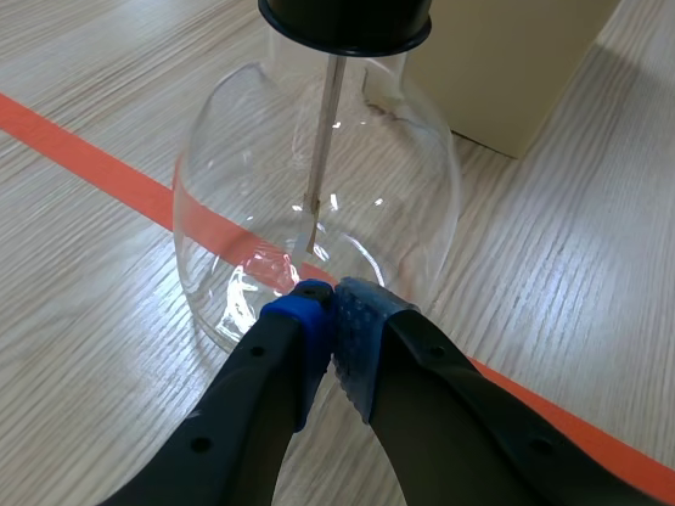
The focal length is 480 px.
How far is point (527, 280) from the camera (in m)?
0.216
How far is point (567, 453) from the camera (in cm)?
6.5
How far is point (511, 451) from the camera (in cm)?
6.5
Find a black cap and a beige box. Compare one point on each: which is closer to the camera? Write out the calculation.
Black cap: pixel (336, 16), depth ≈ 9.6 cm
Beige box: pixel (506, 45), depth ≈ 22.7 cm
Comparison: 9.6 < 22.7
Closer to the camera: black cap
